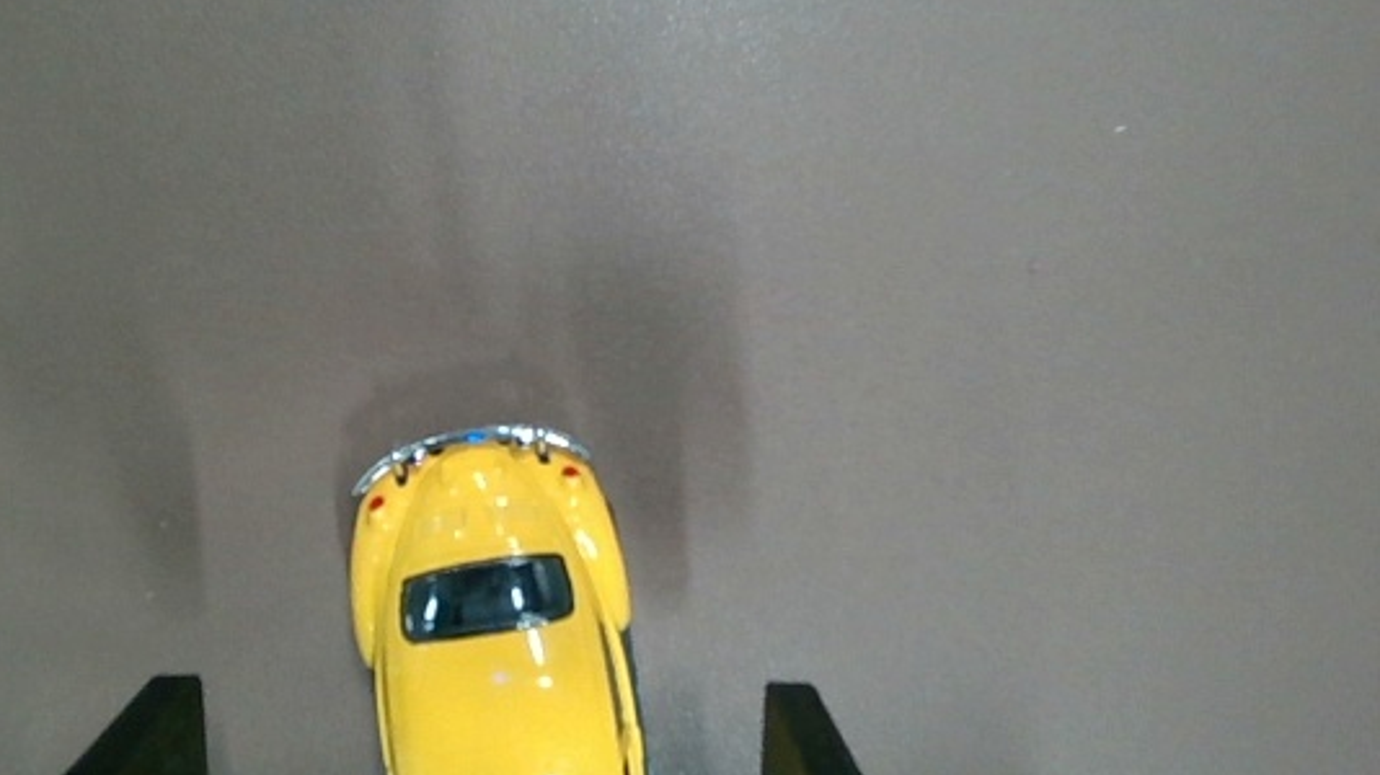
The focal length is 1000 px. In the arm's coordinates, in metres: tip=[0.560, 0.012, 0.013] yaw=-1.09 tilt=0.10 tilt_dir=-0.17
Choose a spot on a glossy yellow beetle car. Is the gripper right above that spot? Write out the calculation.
Glossy yellow beetle car: pixel (515, 758)
Going straight down, the gripper lands at: (493, 708)
Gap right in the image ≈ 0.003 m
Gap up in the image ≈ -0.001 m
Image right, in the arm's axes = (cos(yaw), sin(yaw)) = (cos(-1.09), sin(-1.09)) = (0.462, -0.887)
Image up, in the arm's axes = (-sin(yaw), cos(yaw)) = (0.887, 0.462)
Move = gap right · image right + gap up · image up = 0.003 · (0.462, -0.887) + (-0.001) · (0.887, 0.462) = (0.000, -0.003) m
Goal = tip + move = (0.560, 0.012) + (0.000, -0.003) = (0.560, 0.009) m
Distance to move = √(0.000² + (-0.003)²) = 0.003 m
Lined up (within 0.02 m)? 0.003 < 0.02, so yes
